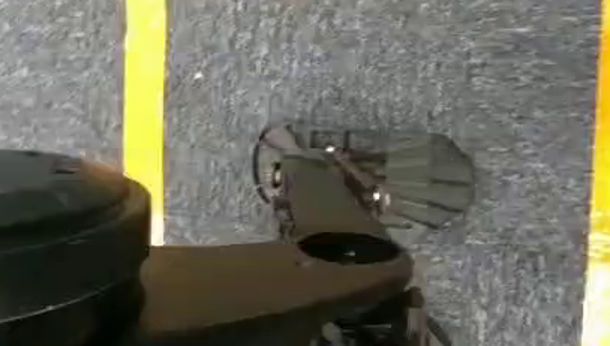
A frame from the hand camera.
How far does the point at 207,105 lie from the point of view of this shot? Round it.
88 cm.
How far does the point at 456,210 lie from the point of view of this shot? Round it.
75 cm.
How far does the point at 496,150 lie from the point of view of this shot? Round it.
73 cm.
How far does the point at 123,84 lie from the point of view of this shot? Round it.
94 cm.
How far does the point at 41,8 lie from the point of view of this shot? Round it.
98 cm.
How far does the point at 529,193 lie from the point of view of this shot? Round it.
73 cm.
